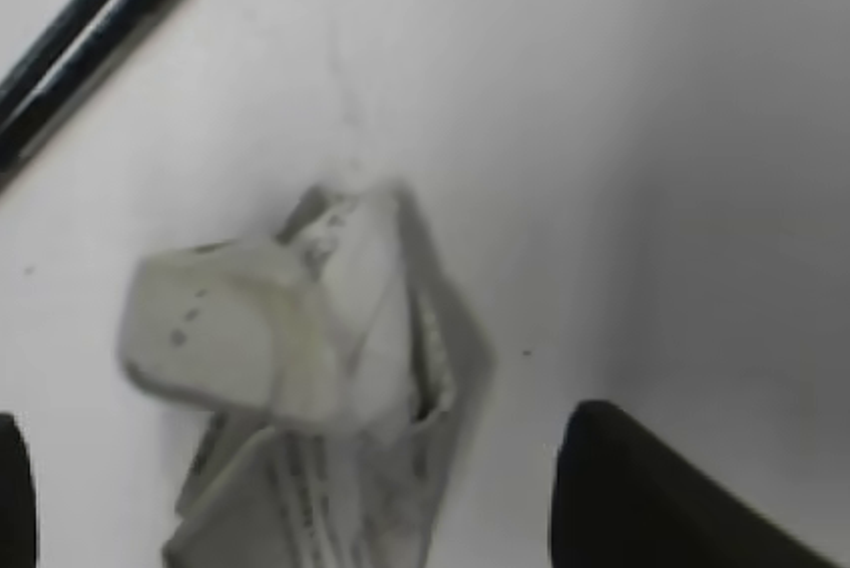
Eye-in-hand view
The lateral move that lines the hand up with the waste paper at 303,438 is 0.1 centimetres right.
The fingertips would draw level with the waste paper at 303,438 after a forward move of 0.6 centimetres.
